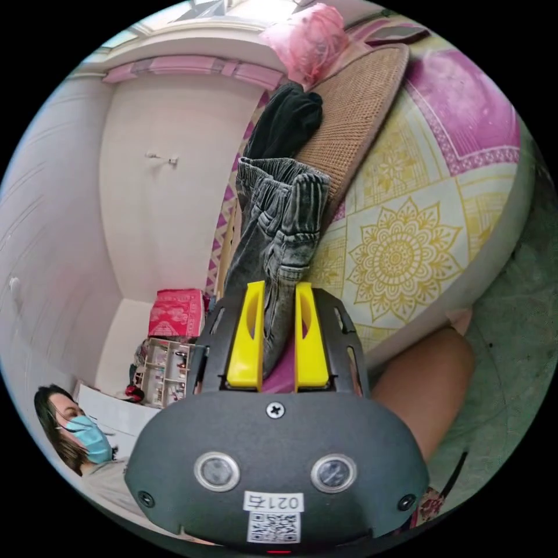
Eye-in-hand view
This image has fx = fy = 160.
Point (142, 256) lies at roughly 203 centimetres from the camera.
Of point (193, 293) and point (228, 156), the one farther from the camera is point (193, 293).
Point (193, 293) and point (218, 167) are 209 centimetres apart.
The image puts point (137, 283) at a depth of 233 centimetres.
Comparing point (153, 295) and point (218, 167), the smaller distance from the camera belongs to point (218, 167).
